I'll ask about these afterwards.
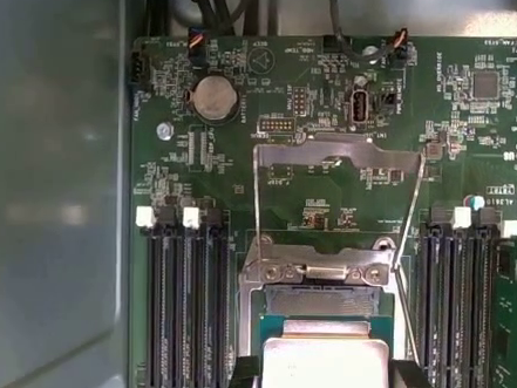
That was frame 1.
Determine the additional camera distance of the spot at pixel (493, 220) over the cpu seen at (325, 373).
The gap is 41 millimetres.

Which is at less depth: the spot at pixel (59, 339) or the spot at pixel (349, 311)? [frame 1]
That would be the spot at pixel (59, 339).

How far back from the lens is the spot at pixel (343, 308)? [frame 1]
Roughly 202 millimetres from the viewpoint.

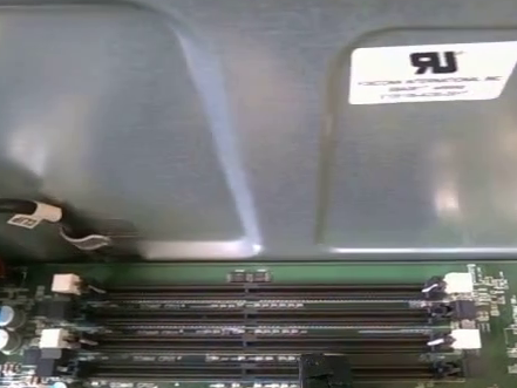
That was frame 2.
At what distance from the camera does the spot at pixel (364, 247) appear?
Roughly 174 millimetres from the viewpoint.

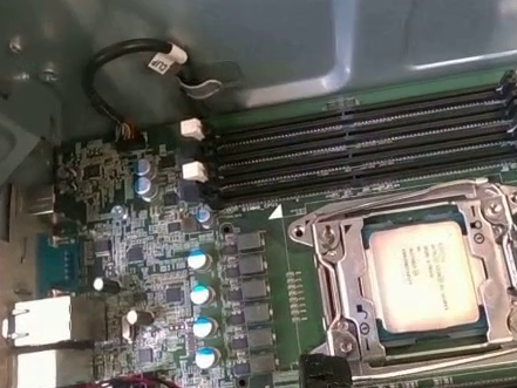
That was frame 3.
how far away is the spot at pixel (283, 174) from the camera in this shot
Looks like 209 millimetres.

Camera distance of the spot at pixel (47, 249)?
The spot at pixel (47, 249) sits about 209 millimetres away.

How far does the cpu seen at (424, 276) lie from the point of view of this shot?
About 179 millimetres.

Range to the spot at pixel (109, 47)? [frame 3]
The spot at pixel (109, 47) sits about 174 millimetres away.

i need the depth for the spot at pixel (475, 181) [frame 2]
126 millimetres or so.

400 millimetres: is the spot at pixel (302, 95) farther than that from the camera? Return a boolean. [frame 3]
False

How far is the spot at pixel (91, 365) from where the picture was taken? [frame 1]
About 185 millimetres from the camera.

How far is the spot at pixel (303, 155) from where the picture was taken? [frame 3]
Estimated at 211 millimetres.

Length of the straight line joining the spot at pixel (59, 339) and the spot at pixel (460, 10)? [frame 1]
Estimated: 226 millimetres.

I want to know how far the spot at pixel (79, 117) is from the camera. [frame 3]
That's 216 millimetres.

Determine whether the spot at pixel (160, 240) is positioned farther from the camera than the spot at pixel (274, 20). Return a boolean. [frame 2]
True

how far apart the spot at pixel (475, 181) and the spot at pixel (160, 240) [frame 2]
It comes to 116 millimetres.

